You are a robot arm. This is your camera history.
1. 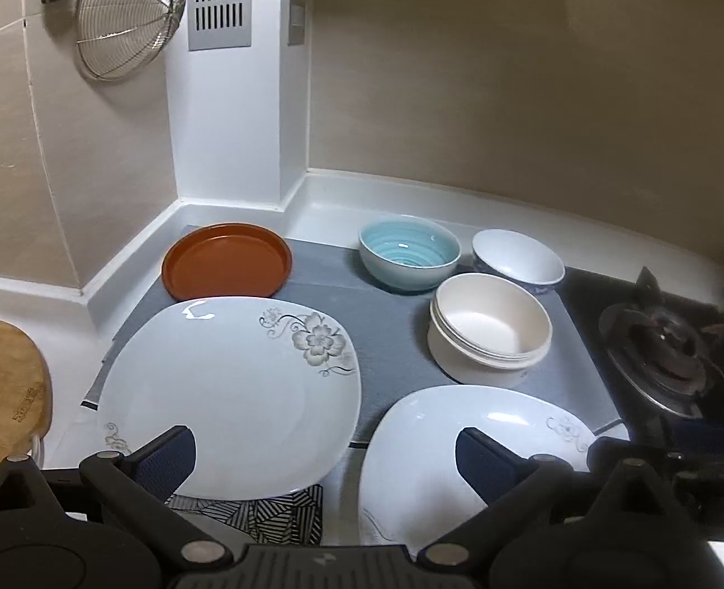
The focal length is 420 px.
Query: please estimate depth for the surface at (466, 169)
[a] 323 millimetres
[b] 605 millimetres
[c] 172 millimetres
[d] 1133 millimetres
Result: [b]
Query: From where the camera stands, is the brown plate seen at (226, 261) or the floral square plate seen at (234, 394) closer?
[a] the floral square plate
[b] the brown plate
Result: [a]
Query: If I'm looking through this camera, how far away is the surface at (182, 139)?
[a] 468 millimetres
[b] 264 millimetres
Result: [a]
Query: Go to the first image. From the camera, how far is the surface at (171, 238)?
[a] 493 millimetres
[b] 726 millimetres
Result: [a]
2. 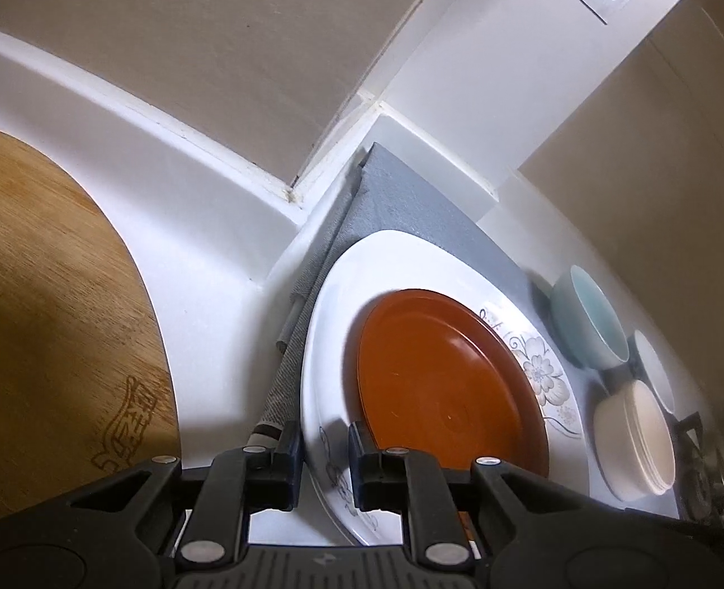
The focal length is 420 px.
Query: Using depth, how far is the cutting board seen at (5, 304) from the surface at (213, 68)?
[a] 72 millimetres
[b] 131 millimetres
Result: [b]
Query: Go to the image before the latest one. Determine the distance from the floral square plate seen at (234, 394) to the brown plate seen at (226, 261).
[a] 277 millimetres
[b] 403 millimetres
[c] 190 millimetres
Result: [c]
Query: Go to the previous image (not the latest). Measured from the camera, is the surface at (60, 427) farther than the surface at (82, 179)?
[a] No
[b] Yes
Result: [a]
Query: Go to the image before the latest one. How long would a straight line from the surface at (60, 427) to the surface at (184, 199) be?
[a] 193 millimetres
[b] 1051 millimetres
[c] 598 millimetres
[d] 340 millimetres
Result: [d]
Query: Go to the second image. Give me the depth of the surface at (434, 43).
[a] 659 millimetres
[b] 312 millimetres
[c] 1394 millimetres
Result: [b]
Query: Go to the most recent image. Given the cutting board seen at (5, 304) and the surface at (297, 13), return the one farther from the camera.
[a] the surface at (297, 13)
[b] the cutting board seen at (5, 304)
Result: [a]
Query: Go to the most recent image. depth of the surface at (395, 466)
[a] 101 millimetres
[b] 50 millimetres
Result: [a]
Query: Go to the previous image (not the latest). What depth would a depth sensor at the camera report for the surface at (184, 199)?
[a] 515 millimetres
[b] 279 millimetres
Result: [a]
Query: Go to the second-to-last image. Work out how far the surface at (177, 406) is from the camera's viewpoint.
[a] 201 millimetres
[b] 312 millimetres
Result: [b]
